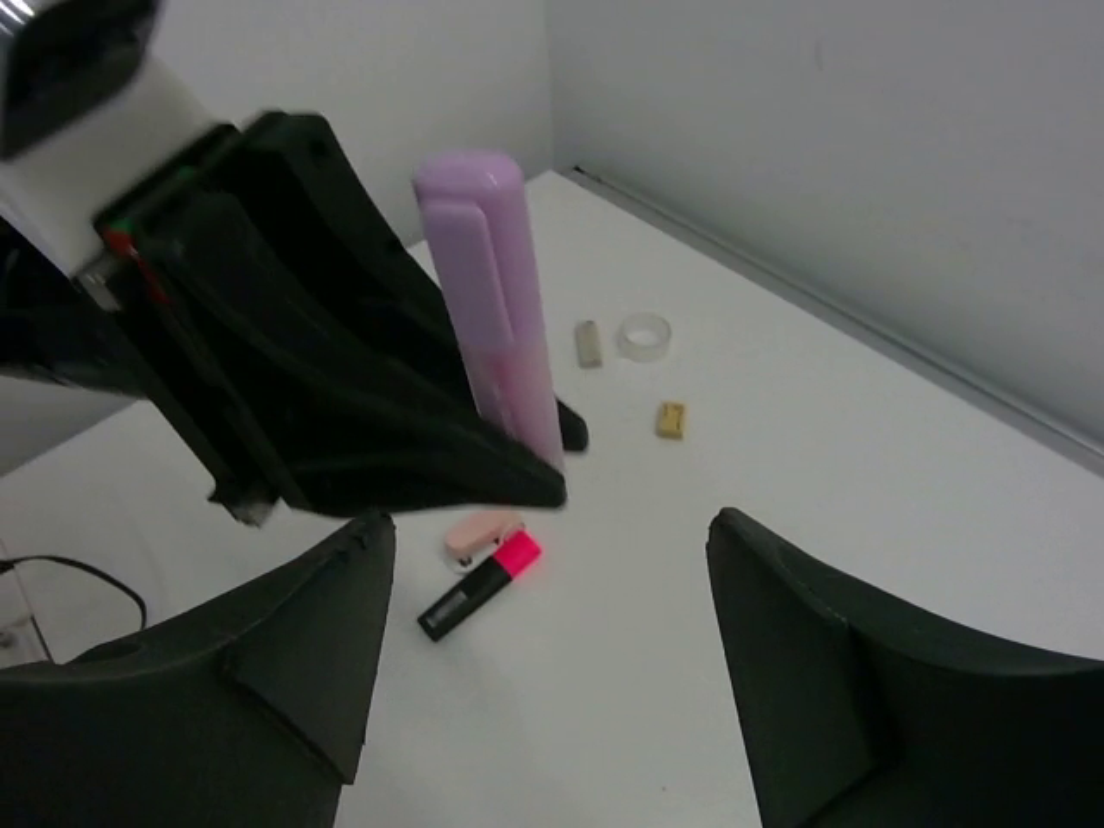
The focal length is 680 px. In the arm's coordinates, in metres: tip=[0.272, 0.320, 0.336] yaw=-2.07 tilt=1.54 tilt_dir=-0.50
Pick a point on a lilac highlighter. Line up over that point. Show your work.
Lilac highlighter: pixel (470, 194)
Spot straight below the gripper: (585, 822)
Gap right in the picture ≈ -0.014 m
Gap up in the picture ≈ 0.048 m
Picture right, in the arm's axes = (cos(yaw), sin(yaw)) = (cos(-2.07), sin(-2.07)) = (-0.479, -0.878)
Picture up, in the arm's axes = (-sin(yaw), cos(yaw)) = (0.878, -0.479)
Move = gap right · picture right + gap up · picture up = -0.014 · (-0.479, -0.878) + 0.048 · (0.878, -0.479) = (0.049, -0.011) m
New position = tip + move = (0.272, 0.320) + (0.049, -0.011) = (0.321, 0.309) m
Length of the move = √(0.049² + (-0.011)²) = 0.050 m
Lined up already (within 0.02 m)? 0.050 ≥ 0.02, so no
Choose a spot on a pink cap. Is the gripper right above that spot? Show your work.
Pink cap: pixel (520, 551)
Spot straight below the gripper: (585, 822)
Gap right in the picture ≈ -0.044 m
Gap up in the picture ≈ 0.181 m
Picture right, in the arm's axes = (cos(yaw), sin(yaw)) = (cos(-2.07), sin(-2.07)) = (-0.479, -0.878)
Picture up, in the arm's axes = (-sin(yaw), cos(yaw)) = (0.878, -0.479)
Move = gap right · picture right + gap up · picture up = -0.044 · (-0.479, -0.878) + 0.181 · (0.878, -0.479) = (0.180, -0.048) m
New position = tip + move = (0.272, 0.320) + (0.180, -0.048) = (0.452, 0.272) m
Length of the move = √(0.180² + (-0.048)²) = 0.186 m
Lined up (within 0.02 m)? 0.186 ≥ 0.02, so no
